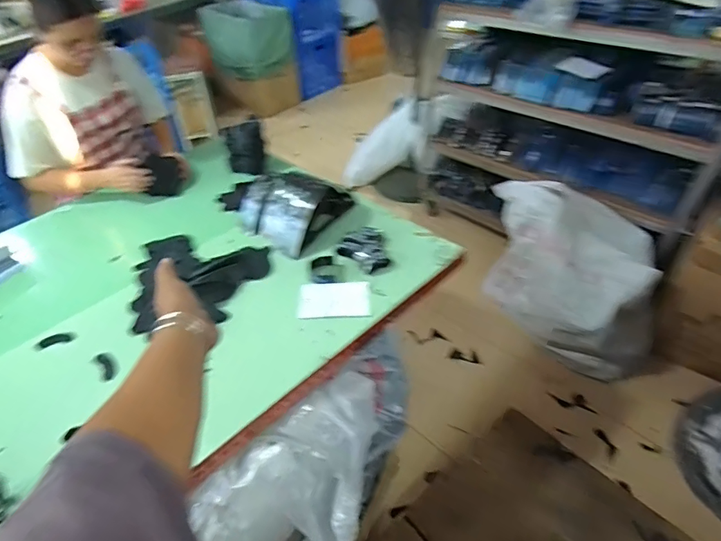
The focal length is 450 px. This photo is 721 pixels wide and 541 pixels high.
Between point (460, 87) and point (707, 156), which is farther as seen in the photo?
point (460, 87)

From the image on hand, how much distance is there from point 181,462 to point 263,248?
85.2cm

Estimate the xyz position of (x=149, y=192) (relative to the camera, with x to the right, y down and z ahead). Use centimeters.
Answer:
(-66.3, -24.5, 135.0)

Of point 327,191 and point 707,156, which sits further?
point 707,156

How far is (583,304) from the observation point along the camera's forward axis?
1.62 meters

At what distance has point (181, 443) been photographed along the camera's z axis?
37.7 cm

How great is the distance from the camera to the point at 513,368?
1.77 m

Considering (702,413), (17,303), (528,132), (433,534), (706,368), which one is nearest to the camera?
(17,303)

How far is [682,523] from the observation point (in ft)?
4.56

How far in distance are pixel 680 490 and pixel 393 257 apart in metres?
1.16

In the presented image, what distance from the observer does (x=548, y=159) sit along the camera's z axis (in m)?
1.81

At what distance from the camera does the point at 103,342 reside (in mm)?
976

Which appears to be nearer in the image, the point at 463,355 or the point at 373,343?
the point at 373,343

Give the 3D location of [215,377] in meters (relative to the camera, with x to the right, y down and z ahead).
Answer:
(-0.298, 0.220, 0.896)

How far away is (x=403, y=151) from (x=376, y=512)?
1.79 m

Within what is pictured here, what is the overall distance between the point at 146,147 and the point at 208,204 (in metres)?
0.38

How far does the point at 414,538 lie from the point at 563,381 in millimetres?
843

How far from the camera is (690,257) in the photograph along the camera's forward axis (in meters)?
1.60

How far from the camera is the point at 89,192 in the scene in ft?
4.25

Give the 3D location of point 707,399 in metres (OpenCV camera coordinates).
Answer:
(1.065, 0.400, 1.499)

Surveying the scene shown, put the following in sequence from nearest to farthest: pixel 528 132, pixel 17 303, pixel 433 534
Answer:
pixel 17 303, pixel 433 534, pixel 528 132

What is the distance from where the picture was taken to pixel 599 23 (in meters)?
1.44

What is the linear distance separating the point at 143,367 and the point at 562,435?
1.55m
